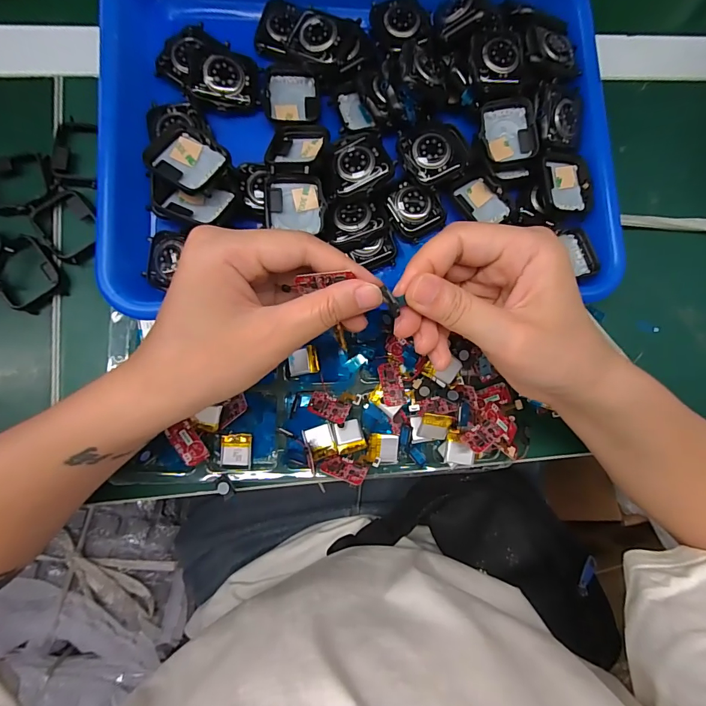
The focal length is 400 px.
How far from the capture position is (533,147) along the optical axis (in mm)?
259

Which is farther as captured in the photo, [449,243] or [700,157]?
[700,157]

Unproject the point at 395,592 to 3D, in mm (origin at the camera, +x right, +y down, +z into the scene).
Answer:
(32, 170, 287)

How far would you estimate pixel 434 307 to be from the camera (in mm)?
180

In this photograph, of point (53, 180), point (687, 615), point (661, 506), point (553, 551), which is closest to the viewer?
point (687, 615)

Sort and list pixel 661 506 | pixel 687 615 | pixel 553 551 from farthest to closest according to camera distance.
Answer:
pixel 553 551 → pixel 661 506 → pixel 687 615

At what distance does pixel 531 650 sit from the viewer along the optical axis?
0.748ft

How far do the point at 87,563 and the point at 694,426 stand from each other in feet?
3.043

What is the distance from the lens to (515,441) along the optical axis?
256 millimetres

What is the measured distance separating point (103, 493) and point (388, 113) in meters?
0.297

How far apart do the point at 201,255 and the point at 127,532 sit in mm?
790

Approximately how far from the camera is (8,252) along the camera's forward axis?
0.875 ft

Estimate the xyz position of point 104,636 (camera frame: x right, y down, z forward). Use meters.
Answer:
(-0.443, 0.510, 0.777)

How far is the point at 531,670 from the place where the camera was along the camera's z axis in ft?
0.702

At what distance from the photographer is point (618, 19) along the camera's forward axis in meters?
1.390

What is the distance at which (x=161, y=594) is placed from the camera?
0.761m

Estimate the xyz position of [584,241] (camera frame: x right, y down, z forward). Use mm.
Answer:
(157, -76, 254)

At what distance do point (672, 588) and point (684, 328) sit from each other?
181 millimetres

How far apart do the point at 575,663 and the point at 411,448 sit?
5.85 inches

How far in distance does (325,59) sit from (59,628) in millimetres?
984

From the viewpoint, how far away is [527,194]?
0.875 ft

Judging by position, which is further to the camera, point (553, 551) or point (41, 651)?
point (41, 651)

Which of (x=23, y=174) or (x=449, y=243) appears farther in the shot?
(x=23, y=174)
